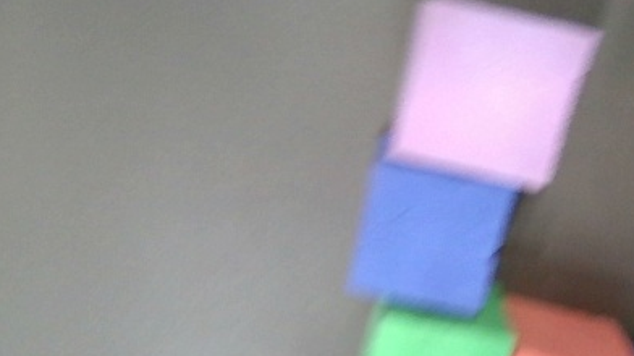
Q1. right or left: to end up in the horizontal centre of the frame, which way does the pink block at (494,73) move?
A1. Left

Q2. Is the pink block at (494,73) narrower than a width of 10 cm?
A2. Yep

